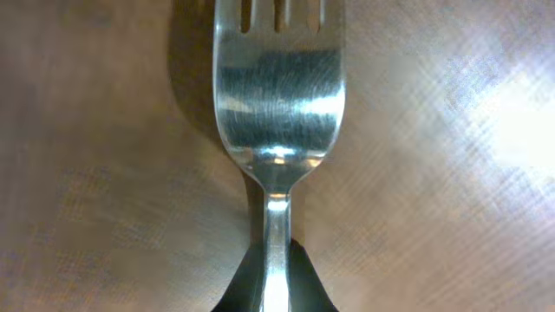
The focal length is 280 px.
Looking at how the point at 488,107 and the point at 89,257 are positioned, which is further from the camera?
the point at 89,257

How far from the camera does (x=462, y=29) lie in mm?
66

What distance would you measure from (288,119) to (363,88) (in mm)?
21

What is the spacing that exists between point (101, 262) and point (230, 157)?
63 millimetres

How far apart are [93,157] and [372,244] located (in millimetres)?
91

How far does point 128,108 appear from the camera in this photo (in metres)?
0.074

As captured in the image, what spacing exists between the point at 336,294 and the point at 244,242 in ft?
0.138

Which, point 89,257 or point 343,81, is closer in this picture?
point 343,81

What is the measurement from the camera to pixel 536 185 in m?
0.085

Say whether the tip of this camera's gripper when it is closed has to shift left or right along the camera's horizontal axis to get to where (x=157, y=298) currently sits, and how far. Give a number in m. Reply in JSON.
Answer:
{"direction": "left", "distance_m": 0.044}

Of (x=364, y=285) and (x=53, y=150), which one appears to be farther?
(x=364, y=285)

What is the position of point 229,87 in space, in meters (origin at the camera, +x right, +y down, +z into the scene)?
(-0.011, -0.016, 0.068)

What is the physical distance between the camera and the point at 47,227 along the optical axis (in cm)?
9.1

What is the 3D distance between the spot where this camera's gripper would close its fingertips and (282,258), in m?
0.010

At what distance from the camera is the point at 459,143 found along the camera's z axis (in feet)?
0.259

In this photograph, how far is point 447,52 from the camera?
68 mm

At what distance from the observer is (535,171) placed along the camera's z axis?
0.272 feet

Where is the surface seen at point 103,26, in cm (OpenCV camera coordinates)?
(-4.0, -3.0, 6.5)

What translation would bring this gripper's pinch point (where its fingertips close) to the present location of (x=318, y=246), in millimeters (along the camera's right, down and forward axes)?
(15, -4, 0)

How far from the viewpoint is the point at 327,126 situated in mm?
71

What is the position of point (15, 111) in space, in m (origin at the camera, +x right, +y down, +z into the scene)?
(-0.069, -0.012, 0.074)

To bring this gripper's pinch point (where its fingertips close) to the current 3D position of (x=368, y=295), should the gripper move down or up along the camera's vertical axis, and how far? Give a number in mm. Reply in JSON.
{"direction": "down", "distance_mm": 19}

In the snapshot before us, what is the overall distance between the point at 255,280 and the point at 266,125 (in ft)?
0.124

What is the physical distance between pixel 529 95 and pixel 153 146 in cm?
10.2

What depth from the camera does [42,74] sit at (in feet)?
0.230
